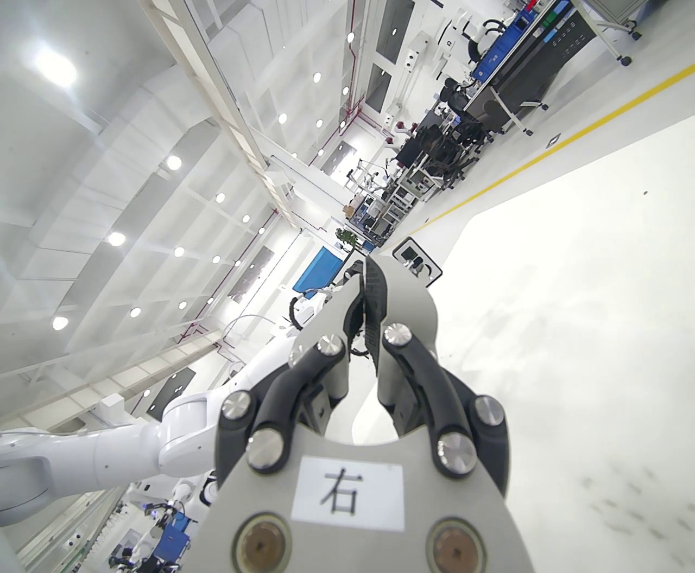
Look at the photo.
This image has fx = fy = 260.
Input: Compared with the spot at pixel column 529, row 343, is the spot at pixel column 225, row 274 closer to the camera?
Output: No.
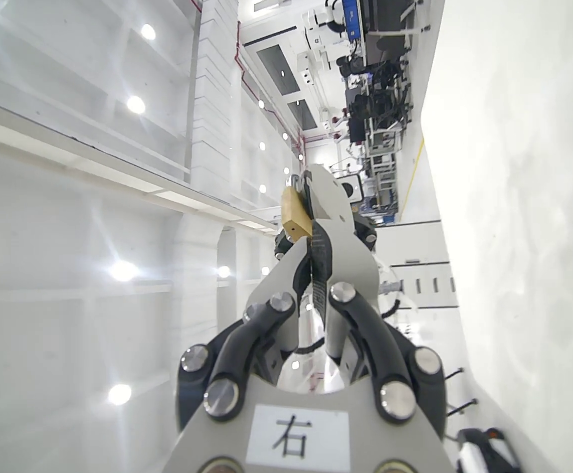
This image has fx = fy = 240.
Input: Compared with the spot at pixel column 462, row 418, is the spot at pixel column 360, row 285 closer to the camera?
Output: Yes.
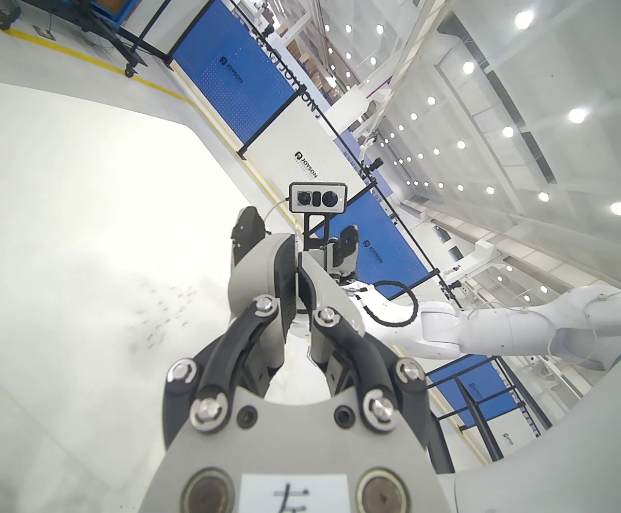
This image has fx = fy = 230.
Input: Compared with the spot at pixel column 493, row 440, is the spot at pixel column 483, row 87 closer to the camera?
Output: No.
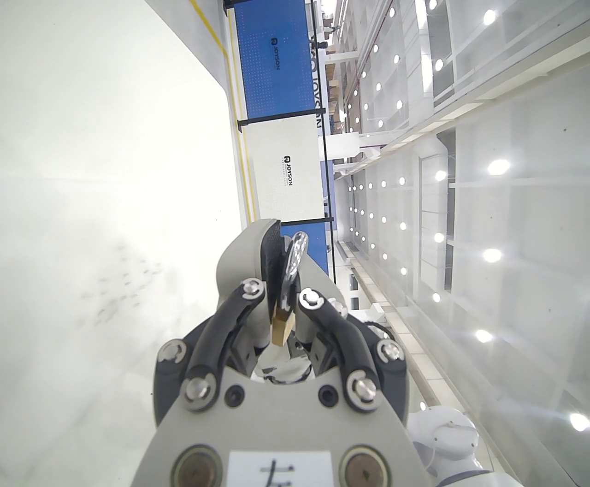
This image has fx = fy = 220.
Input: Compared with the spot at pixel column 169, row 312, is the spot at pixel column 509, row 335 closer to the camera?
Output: No.
